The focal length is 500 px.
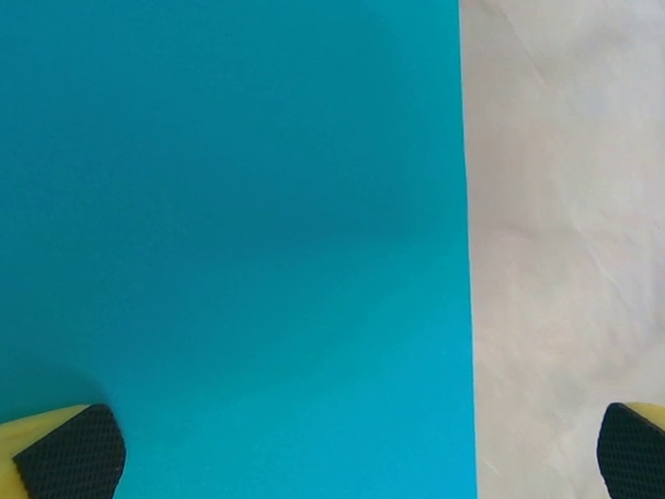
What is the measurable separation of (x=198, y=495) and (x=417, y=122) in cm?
9.6

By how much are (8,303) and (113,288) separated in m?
0.016

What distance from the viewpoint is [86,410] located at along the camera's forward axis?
8.6 centimetres

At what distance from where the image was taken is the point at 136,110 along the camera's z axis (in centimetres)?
8.8

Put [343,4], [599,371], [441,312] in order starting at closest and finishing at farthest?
[343,4] → [441,312] → [599,371]

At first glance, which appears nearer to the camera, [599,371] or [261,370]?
[261,370]

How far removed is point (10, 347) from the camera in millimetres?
85

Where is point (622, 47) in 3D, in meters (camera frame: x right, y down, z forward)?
(0.091, -0.063, 0.150)

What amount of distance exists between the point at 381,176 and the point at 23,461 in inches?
3.30

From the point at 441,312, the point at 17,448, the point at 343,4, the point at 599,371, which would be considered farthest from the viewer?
the point at 599,371

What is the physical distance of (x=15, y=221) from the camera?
8.2 centimetres

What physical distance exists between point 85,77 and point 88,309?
0.040 meters

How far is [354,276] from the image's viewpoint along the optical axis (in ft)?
0.376

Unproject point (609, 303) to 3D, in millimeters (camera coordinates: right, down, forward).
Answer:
(95, 19, 167)

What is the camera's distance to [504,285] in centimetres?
14.0

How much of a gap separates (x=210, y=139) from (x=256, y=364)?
0.047 metres

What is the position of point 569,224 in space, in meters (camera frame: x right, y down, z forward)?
(0.073, -0.008, 0.150)

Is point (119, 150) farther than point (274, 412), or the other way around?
point (274, 412)

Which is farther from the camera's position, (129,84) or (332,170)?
(332,170)

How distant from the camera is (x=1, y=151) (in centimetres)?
8.0

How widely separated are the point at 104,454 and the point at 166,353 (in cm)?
2.0

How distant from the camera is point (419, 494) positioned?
136 millimetres

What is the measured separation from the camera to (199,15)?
9.1 cm
